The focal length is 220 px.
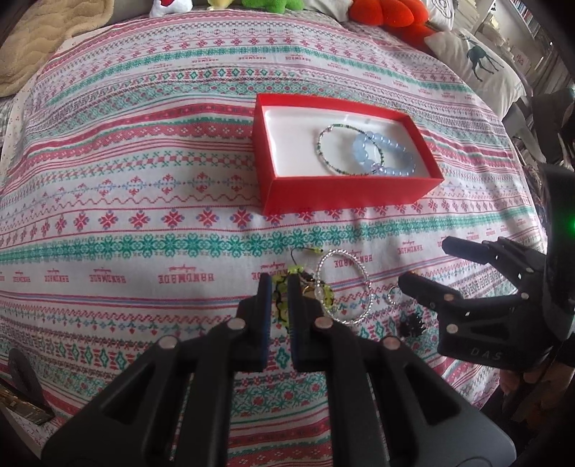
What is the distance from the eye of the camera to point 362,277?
0.604 ft

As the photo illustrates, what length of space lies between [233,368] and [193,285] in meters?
0.09

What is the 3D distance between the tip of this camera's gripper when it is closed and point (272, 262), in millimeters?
45

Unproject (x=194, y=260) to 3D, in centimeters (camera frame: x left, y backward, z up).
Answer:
(6.1, -15.3, -2.5)

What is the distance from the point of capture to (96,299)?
12.8 centimetres

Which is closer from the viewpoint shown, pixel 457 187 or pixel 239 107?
pixel 239 107

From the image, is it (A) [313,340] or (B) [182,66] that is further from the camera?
(B) [182,66]

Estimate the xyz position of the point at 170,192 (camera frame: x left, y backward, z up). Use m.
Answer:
(0.091, -0.169, 0.029)

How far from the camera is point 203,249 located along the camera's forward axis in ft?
0.52

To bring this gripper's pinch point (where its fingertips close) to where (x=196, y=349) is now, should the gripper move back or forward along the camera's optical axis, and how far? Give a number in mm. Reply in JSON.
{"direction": "back", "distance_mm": 63}

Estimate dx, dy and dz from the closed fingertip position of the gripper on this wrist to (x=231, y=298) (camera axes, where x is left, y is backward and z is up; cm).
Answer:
(3.4, -2.2, -1.8)

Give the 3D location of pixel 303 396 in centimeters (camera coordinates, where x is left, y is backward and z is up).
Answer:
(-1.9, -12.9, -12.8)

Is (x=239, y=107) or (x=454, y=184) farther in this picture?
(x=454, y=184)

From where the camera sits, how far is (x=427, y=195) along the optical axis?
233mm

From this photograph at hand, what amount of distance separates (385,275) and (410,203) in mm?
100

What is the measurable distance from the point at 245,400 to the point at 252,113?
27.1 centimetres

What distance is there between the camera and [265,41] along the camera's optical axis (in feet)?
0.89

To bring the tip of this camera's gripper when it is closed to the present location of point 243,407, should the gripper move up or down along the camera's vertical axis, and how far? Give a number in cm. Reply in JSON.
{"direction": "down", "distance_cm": 9.6}

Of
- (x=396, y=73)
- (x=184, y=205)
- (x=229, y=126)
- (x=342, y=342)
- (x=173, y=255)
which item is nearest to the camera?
(x=342, y=342)

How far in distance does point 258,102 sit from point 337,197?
0.10 m

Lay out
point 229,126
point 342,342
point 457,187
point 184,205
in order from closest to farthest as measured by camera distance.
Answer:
point 342,342
point 184,205
point 229,126
point 457,187

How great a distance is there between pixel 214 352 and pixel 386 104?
38.2 centimetres

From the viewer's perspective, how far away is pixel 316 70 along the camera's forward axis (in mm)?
277

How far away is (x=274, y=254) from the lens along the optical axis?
0.18 metres

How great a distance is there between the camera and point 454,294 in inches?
4.03

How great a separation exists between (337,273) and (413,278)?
65 mm

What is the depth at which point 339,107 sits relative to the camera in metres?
0.19
